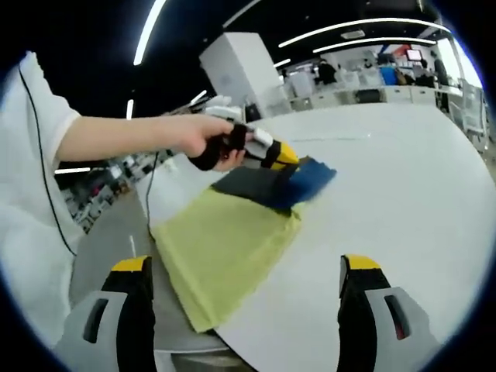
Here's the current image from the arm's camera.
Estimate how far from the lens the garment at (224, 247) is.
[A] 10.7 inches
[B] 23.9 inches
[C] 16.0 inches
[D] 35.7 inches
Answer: A
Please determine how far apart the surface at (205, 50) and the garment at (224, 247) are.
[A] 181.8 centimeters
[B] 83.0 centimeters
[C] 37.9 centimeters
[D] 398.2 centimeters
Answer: D
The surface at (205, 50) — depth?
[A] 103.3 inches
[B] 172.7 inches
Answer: A
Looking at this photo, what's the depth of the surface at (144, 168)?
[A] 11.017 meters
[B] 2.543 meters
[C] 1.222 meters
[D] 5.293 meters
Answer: D
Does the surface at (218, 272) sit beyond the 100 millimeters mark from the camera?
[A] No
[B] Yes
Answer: B
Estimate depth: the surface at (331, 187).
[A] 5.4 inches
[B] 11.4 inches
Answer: B
